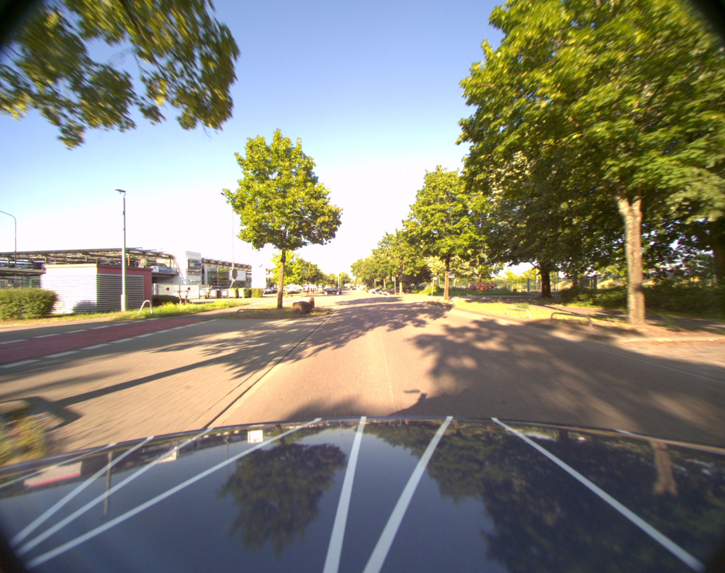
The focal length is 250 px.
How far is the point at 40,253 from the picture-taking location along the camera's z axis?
152 feet

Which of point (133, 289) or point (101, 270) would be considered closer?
point (101, 270)

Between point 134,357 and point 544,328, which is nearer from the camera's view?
point 134,357

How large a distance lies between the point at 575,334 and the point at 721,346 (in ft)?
9.41

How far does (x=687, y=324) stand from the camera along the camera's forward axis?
8.91 metres

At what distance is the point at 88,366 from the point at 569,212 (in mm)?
19504

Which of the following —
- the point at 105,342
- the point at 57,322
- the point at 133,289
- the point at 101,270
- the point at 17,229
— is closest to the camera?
the point at 105,342

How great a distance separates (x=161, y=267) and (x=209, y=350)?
54.2m

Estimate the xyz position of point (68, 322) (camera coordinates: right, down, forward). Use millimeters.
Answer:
(-13793, 1560, 11869)

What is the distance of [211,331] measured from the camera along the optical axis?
9.17 meters

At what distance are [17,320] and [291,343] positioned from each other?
1733 cm

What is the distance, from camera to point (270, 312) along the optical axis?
1473cm

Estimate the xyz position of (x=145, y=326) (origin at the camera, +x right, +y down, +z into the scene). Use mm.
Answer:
(-8640, 1475, 10068)

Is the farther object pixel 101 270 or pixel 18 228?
pixel 18 228

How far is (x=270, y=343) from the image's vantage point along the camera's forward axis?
7.55 meters

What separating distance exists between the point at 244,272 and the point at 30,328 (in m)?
59.1

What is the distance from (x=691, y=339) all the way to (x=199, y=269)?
216ft

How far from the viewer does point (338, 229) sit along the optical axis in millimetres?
15608

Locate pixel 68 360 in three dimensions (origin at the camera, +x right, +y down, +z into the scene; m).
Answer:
(-6.54, 1.58, 5.64)

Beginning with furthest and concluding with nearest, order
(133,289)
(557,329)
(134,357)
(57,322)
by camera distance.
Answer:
(133,289) > (57,322) > (557,329) > (134,357)

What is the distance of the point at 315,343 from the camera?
7.67 metres

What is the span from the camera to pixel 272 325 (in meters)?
10.9

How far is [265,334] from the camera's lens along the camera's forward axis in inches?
351
